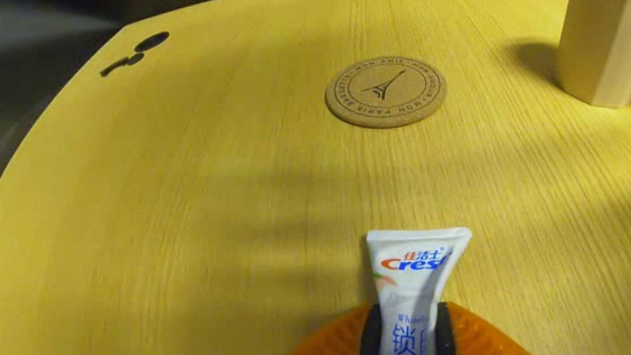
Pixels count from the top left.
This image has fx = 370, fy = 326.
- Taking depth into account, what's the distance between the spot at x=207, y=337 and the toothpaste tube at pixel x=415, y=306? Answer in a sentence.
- The spot at x=207, y=337 and the toothpaste tube at pixel x=415, y=306 sit about 10.6 centimetres from each other.
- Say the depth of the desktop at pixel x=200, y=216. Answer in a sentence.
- Looking through the camera, the desktop at pixel x=200, y=216 is about 21.6 centimetres away.
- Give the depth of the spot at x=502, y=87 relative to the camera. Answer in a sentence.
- Relative to the camera, the spot at x=502, y=87 sits at a depth of 23.9 centimetres.
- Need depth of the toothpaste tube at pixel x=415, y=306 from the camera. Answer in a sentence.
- From where the picture was taken, the toothpaste tube at pixel x=415, y=306 is about 13.3 centimetres away.
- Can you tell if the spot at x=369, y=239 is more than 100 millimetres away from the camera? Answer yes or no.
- yes
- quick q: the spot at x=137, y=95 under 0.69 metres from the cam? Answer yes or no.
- yes
